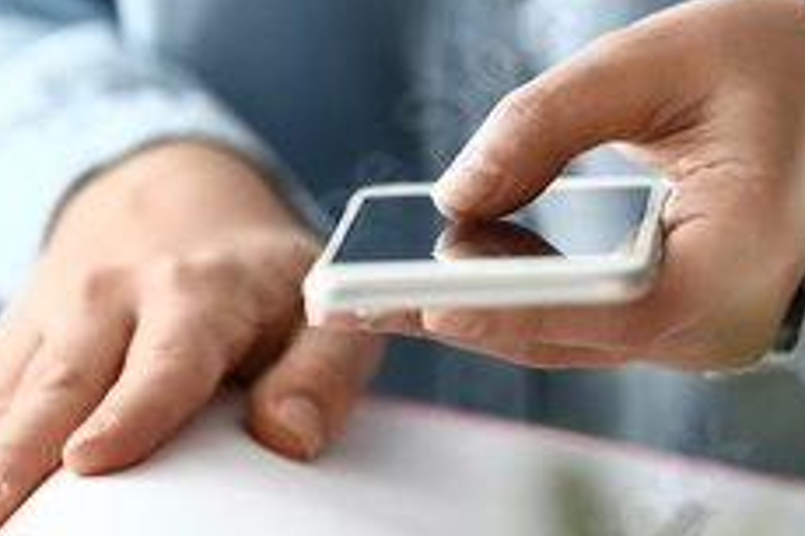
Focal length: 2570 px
### Which is the far one, the white page near <400, 530> or the white smartphone?
A: the white smartphone
B: the white page
B: the white page

